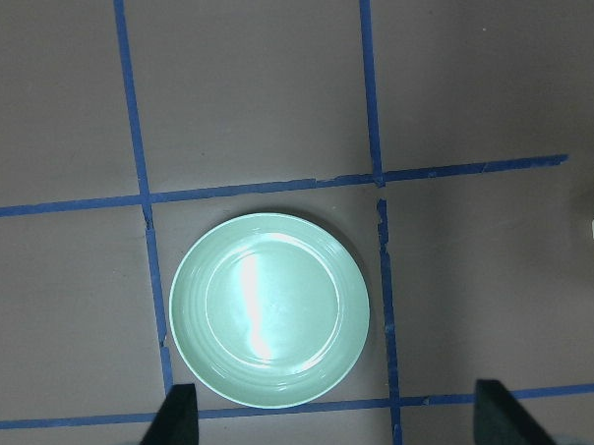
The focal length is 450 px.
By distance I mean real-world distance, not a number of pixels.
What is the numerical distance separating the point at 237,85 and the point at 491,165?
26.8cm

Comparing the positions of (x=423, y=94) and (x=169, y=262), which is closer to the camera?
(x=423, y=94)

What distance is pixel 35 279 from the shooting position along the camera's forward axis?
1.623ft

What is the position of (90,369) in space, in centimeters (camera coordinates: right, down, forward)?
(-22.9, 16.4, 50.3)

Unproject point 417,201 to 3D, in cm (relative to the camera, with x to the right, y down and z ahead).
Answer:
(12.3, -2.1, 46.5)

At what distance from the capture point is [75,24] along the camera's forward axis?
18.16 inches

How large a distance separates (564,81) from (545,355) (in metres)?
0.28

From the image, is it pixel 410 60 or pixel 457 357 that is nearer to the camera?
pixel 410 60

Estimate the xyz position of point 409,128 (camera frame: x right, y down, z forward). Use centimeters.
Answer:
(11.3, -9.5, 45.7)

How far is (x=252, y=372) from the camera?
0.49 meters

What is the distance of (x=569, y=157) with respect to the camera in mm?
453

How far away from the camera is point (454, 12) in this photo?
44.3 cm

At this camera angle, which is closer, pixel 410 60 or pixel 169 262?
pixel 410 60

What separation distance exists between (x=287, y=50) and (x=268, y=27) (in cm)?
2.9

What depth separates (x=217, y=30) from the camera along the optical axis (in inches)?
17.94

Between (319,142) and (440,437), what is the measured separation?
0.34 meters

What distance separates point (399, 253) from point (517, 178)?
14.0cm

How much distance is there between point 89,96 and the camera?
0.47m

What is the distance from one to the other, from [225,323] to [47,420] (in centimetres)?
23.9

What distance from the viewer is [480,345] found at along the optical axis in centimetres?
47.9

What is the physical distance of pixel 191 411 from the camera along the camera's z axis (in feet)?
0.47
